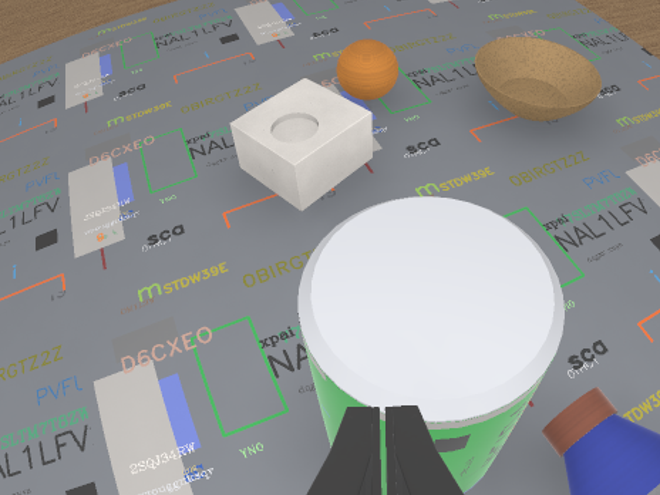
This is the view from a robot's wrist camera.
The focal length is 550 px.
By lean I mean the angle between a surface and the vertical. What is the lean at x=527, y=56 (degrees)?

37

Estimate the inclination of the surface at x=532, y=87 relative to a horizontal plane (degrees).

0

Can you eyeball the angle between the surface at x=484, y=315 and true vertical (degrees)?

90

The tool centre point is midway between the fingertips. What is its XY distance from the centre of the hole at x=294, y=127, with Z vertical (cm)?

21.7

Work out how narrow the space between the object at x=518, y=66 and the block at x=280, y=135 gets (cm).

8.6

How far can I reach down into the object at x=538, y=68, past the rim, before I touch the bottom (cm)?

2.5

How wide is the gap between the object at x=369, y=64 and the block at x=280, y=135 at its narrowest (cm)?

2.7

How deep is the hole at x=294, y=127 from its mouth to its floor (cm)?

0.4

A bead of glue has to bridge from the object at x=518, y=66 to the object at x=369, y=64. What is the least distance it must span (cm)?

5.3

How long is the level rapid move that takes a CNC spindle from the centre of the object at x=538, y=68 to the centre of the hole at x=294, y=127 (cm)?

17.7

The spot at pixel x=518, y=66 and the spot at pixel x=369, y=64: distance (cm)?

12.3

